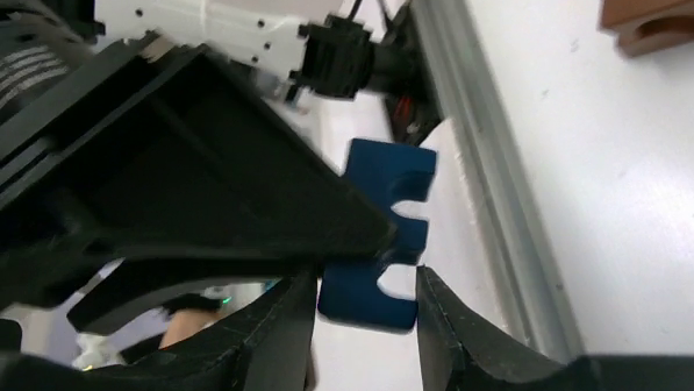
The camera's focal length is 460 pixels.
Which sideways error, right or left from the camera's view, does the gripper have when the brown arch block @ column 659, row 5 is the reference?

left

If this photo were rotated a full 360 degrees, would the blue block @ column 391, row 173 end up to the left or right of the brown arch block @ column 659, row 5?

left

With two side-by-side cameras at this spot, which would have the smaller pixel offset between views: the blue block @ column 391, row 173 or the brown arch block @ column 659, row 5?

the brown arch block

Subtracting the camera distance of the blue block @ column 391, row 173 from that of the brown arch block @ column 659, row 5, is the result positive or negative?

positive

